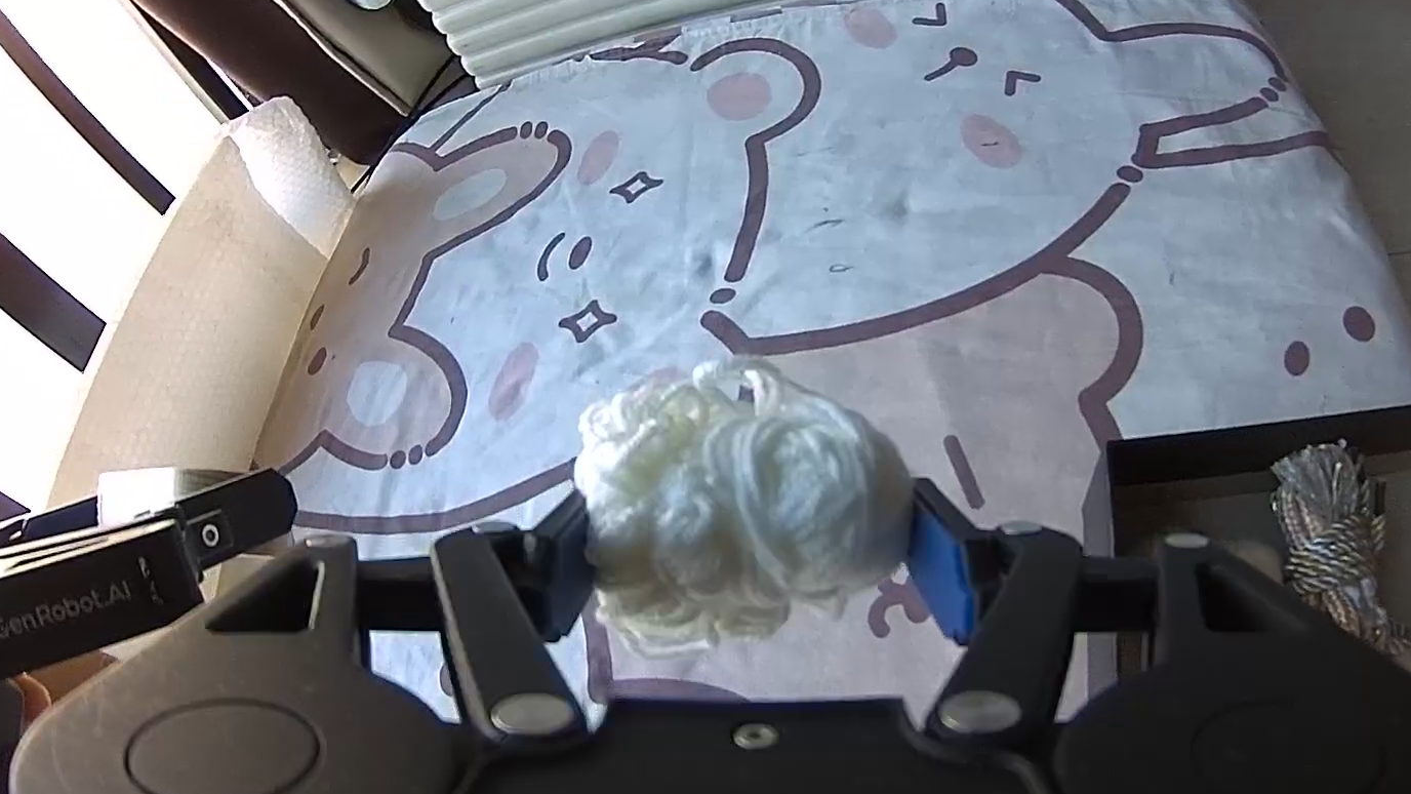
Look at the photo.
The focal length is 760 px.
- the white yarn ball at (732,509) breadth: 0.052 metres
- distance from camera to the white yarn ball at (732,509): 0.115 metres
